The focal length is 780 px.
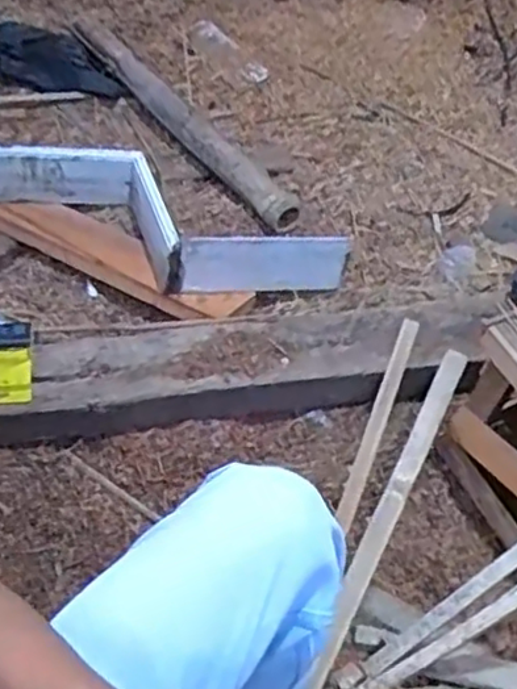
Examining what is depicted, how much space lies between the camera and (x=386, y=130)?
144.0 cm

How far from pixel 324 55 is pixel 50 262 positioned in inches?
27.66

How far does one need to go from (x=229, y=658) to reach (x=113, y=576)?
0.091 m

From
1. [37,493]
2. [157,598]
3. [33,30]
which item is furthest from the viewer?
[33,30]

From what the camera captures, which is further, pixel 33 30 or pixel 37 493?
pixel 33 30

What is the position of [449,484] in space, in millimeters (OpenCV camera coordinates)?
(256, 189, 1040)

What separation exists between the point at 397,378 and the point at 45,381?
473mm

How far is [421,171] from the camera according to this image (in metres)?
1.394

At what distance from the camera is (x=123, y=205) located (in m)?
1.291

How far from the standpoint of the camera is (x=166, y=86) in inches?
59.80

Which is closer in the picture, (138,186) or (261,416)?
(261,416)

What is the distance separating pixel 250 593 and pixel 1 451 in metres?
0.613

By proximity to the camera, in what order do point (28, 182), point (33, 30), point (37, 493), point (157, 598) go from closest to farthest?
point (157, 598), point (37, 493), point (28, 182), point (33, 30)

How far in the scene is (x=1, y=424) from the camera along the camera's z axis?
0.970 m

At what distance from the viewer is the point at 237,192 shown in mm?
1279

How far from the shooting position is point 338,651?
2.892ft

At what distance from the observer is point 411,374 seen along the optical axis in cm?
107.5

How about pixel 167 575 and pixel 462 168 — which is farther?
pixel 462 168

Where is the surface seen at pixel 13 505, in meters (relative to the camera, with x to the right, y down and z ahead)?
(-0.308, 0.203, 0.956)

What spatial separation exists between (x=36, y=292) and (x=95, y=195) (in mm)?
209

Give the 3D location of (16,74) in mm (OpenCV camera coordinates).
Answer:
(-467, -518, 1529)

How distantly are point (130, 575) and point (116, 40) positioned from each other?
133.7 centimetres

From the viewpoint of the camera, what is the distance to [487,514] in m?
0.993
